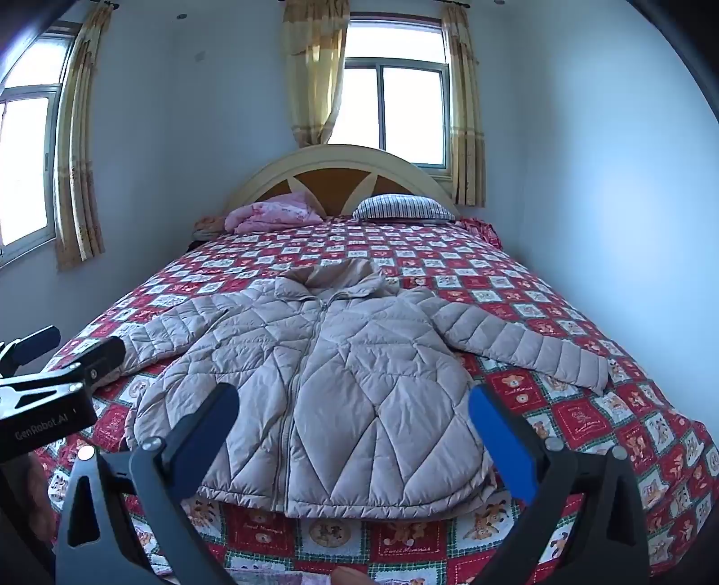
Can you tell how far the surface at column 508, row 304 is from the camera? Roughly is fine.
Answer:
About 648 millimeters.
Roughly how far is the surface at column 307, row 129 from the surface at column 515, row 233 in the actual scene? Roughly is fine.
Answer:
About 1855 millimeters.
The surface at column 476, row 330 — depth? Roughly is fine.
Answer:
About 488 millimeters.
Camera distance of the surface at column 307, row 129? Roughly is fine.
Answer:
About 1696 millimeters.
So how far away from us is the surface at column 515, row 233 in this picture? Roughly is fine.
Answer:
About 1982 millimeters.
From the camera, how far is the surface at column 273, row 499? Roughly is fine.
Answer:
About 220 millimeters.
